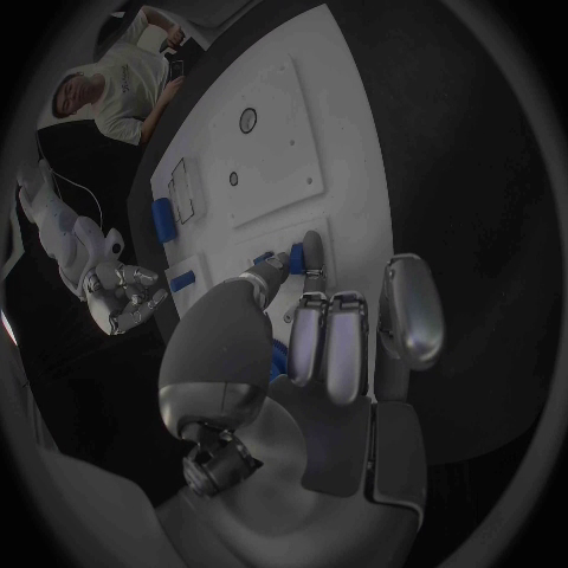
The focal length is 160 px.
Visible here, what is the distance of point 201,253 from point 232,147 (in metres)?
0.130

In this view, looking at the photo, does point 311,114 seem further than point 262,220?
No

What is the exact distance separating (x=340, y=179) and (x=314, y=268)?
0.210 feet

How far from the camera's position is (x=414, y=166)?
0.294 feet

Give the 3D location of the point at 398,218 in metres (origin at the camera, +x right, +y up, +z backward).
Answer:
(0.092, 0.044, -0.108)

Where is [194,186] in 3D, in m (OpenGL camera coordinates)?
(-0.122, 0.104, -0.176)

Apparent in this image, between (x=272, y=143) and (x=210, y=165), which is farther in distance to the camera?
(x=210, y=165)

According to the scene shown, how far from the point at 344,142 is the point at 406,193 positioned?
6.0 centimetres

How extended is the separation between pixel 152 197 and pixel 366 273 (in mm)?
448

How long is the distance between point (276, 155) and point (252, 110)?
49mm

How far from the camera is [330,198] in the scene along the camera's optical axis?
126 millimetres

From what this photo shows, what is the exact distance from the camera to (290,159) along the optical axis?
0.121 metres

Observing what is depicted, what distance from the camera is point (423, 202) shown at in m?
0.095

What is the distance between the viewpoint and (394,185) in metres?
0.102

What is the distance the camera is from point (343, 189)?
0.119 meters

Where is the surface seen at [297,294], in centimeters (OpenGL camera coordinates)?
(1.1, -0.8, -16.8)

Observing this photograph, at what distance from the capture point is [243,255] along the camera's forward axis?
0.574 ft

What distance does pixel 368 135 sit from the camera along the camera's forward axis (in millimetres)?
95

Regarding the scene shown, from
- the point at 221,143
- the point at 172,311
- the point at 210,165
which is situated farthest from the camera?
the point at 172,311

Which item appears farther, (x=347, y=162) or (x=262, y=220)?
(x=262, y=220)

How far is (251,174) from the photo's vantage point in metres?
0.141

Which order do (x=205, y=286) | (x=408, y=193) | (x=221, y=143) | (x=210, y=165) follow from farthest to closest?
(x=205, y=286) > (x=210, y=165) > (x=221, y=143) > (x=408, y=193)

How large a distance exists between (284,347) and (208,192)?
18.9 centimetres
